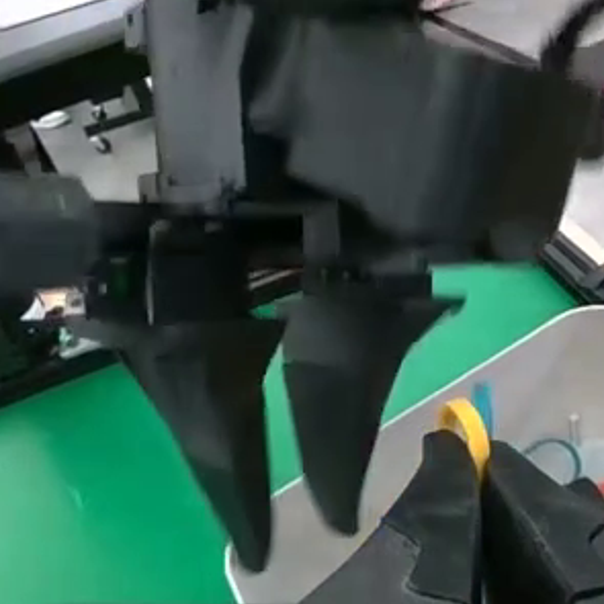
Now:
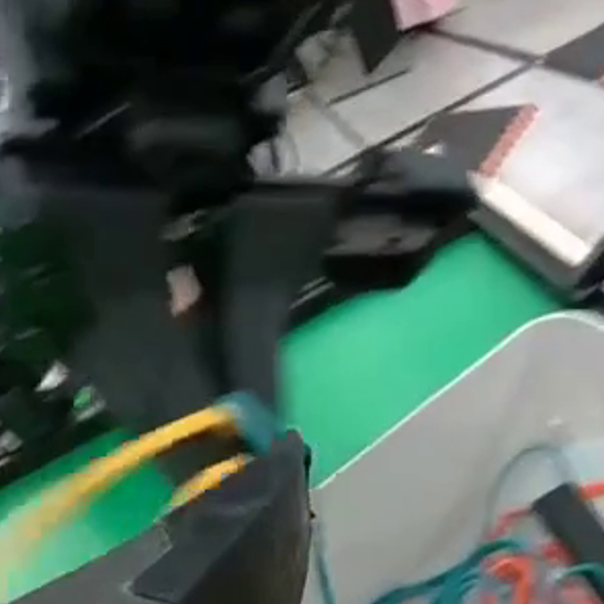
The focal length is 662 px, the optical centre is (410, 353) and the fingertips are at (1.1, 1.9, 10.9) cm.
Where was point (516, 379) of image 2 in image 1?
[546, 367]
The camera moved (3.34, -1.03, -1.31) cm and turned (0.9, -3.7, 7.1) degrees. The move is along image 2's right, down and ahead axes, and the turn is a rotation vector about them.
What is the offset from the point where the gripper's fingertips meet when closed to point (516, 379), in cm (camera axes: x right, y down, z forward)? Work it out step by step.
Same point in image 1: (546, 367)
Lens distortion: small
With the camera's turn undone = (546, 367) rotated by (-0.9, 3.7, -7.1) degrees = (593, 358)
Parallax in x = 593 − 516 = 77 px
Pixels from centre = 593 − 410 = 183 px
Depth = (focal length × move right − pixels from centre × move ahead) / parallax = (662 × 3.34 − 183 × (-1.31)) / 77 = (2211.08 − (-239.73)) / 77 = 2450.81 / 77 = 31.8 cm
Right of the camera = (x − centre x) × depth / focal length = (516 − 410) × 31.8 / 662 = 5.1 cm
Down from the camera = (y − centre y) × depth / focal length = (379 − 353) × 31.8 / 662 = 1.2 cm
Offset = (right, down, depth) − fingertips = (5.1, 1.2, 31.8) − (1.1, 1.9, 10.9) = (4.0, -0.7, 20.9) cm
If I closed now, would that point be between the fingertips? no
